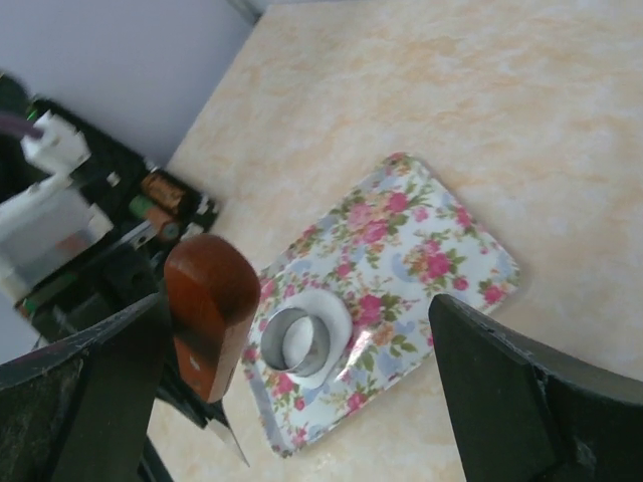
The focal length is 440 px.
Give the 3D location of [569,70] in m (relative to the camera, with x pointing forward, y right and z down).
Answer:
(0.430, 0.244, -0.168)

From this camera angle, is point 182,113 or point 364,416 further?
point 182,113

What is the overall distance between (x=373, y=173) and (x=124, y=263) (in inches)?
13.18

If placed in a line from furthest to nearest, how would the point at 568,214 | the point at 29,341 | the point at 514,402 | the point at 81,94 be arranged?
the point at 29,341 > the point at 81,94 > the point at 568,214 > the point at 514,402

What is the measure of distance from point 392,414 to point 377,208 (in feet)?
0.720

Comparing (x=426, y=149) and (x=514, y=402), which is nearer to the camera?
(x=514, y=402)

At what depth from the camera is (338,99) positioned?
2.018ft

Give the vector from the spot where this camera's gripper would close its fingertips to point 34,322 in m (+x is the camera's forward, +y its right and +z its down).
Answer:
(0.058, -0.133, 0.018)

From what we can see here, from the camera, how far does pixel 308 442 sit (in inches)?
16.46

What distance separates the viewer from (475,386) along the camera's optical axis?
110 millimetres

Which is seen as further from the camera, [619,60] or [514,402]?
[619,60]

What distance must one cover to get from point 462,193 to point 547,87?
0.439 ft

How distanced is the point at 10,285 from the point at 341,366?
324 millimetres

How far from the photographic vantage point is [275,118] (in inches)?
27.02

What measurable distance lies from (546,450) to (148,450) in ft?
1.952

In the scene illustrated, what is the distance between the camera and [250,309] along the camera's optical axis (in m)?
0.108

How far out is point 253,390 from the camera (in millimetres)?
475

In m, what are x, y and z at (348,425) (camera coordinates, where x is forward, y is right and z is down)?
(0.411, 0.025, 0.175)

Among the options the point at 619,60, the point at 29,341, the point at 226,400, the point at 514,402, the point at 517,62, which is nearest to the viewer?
the point at 514,402

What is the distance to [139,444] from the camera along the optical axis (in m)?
0.117

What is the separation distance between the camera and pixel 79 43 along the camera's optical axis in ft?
2.379

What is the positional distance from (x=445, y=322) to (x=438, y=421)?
27.3 cm

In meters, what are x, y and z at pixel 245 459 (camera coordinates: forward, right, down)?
(0.450, -0.080, 0.229)

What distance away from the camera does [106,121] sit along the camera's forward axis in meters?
0.794

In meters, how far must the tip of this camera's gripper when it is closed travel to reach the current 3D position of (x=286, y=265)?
0.392

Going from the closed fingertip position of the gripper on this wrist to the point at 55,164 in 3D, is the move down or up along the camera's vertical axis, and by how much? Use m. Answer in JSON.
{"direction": "up", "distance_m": 0.054}

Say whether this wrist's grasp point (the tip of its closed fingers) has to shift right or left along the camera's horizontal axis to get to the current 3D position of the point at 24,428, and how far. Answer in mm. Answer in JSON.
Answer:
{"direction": "left", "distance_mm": 42}
